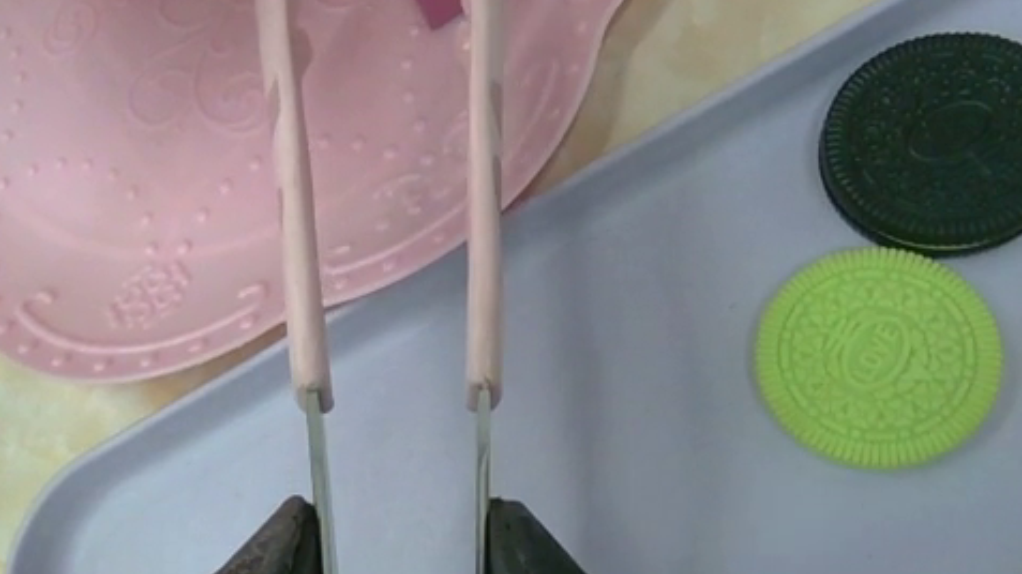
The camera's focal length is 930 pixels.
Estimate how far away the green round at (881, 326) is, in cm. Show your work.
Physical span ≈ 4.4 cm
Opposite edges: (866, 467), (890, 250)
Apparent span = sqrt((890 - 866)^2 + (467 - 250)^2) = 218 px
Distance = focal length * physical span / apparent span = 930 * 4.4 / 218 = 18.8 cm
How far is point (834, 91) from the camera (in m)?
0.20
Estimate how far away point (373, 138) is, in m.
0.23
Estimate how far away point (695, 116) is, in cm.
20.2
